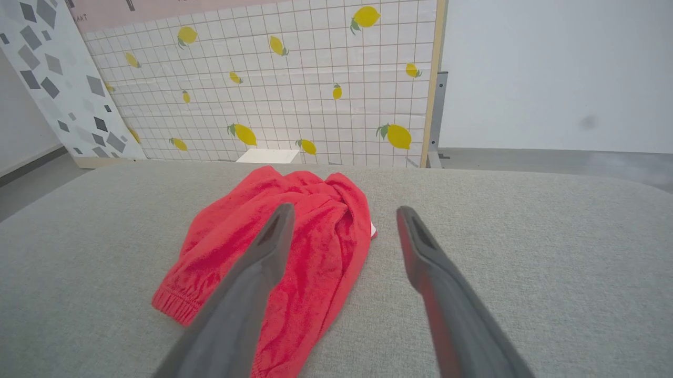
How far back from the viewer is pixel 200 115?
3.369ft

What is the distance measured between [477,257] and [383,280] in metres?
0.10

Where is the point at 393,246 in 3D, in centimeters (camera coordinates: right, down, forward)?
(5.9, 6.2, 27.4)

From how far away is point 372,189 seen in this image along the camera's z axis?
1.213 feet

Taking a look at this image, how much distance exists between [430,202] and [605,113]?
1.00 m

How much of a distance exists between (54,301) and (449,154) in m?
1.15

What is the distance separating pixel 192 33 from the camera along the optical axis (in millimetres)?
845

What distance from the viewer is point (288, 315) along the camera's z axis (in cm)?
20.2

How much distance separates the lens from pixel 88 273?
0.916ft

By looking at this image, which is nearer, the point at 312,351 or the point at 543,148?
the point at 312,351

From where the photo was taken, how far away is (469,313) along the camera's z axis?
0.06 meters

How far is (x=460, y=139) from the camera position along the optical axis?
3.377 ft

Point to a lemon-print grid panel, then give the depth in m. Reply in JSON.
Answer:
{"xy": [294, 89], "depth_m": 0.882}

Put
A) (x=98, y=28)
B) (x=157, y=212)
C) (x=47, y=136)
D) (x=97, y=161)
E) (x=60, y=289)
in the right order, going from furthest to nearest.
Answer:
(x=47, y=136)
(x=97, y=161)
(x=98, y=28)
(x=157, y=212)
(x=60, y=289)

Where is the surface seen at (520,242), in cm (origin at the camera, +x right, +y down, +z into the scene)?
(18.9, 5.6, 26.4)

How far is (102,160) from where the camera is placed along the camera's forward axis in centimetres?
131.0

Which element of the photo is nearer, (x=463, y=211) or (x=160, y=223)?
(x=463, y=211)

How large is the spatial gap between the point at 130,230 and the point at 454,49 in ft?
3.26
